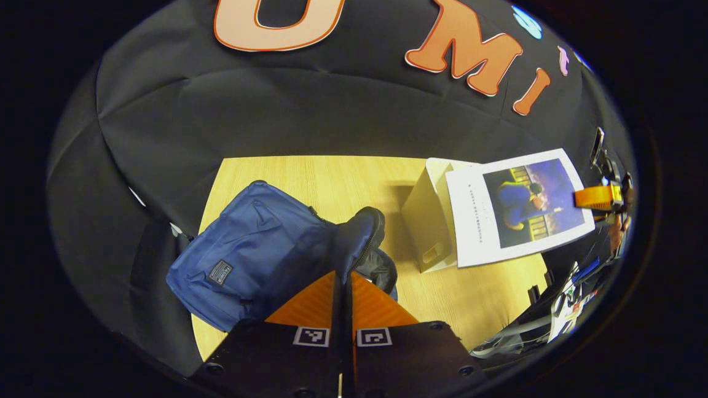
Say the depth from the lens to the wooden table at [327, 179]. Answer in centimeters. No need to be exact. about 59 cm
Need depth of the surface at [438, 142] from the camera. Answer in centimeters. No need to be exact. about 65 cm
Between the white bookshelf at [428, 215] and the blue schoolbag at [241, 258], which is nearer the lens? the blue schoolbag
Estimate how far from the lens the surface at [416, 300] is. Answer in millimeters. about 402 mm
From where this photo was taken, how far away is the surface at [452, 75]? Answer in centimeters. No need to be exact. about 38 cm
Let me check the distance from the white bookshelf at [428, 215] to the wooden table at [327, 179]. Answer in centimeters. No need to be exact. about 32 cm
